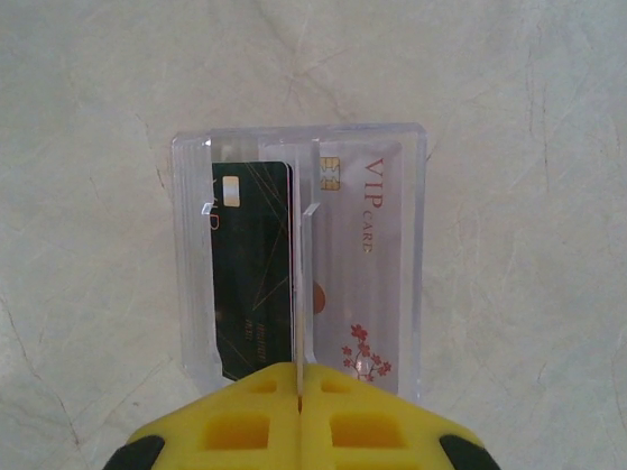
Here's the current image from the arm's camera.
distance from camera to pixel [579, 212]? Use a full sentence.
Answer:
From where the picture was taken, pixel [579, 212] is about 213 mm away.
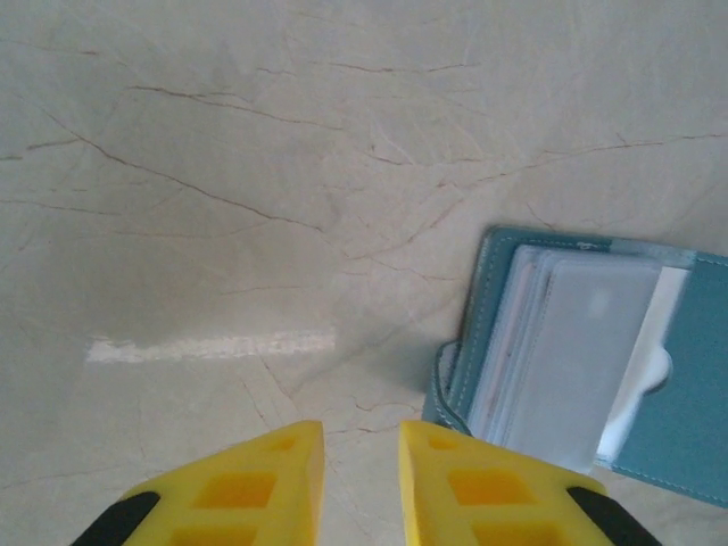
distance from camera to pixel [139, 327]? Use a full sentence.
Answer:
From where the picture was taken, pixel [139, 327] is about 112 mm away.
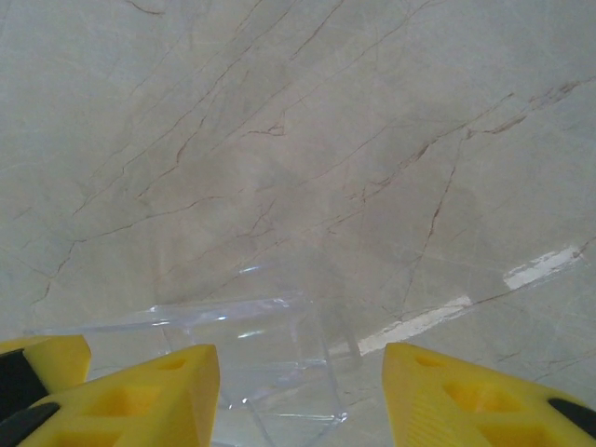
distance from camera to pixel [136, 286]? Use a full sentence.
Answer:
From where the picture was taken, pixel [136, 286] is about 210 mm away.
